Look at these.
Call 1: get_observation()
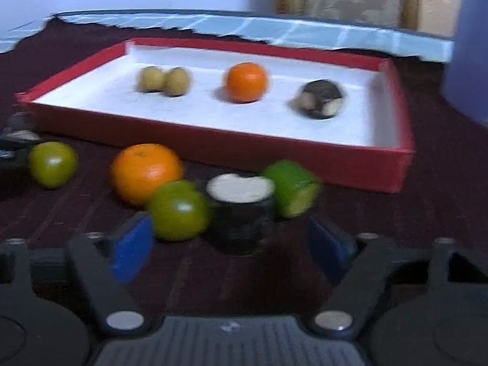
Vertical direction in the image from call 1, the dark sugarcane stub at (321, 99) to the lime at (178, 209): down.
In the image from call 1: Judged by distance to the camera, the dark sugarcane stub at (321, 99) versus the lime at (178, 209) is farther.
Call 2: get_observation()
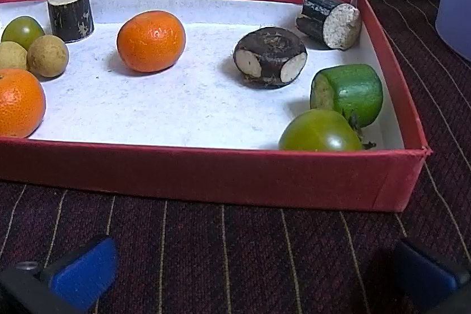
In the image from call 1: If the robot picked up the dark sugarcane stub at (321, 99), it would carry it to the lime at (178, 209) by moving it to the left in the frame.
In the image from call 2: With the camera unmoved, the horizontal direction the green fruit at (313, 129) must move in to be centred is left.
